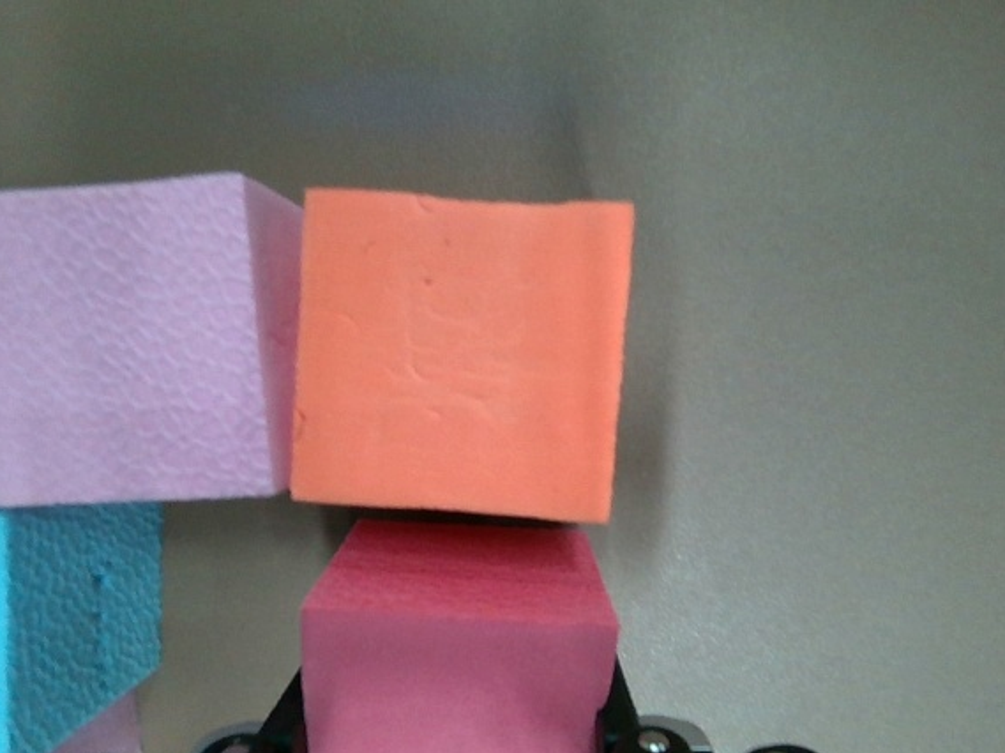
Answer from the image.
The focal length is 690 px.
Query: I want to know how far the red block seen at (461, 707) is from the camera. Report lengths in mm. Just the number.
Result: 122
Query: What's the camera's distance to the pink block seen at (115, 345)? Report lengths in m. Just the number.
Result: 0.125
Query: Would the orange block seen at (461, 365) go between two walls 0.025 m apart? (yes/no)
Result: no
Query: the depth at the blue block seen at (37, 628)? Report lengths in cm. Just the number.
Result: 14.9
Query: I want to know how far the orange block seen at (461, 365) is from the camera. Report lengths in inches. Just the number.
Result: 5.0
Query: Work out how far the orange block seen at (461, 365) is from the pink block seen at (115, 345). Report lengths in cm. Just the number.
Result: 6.4
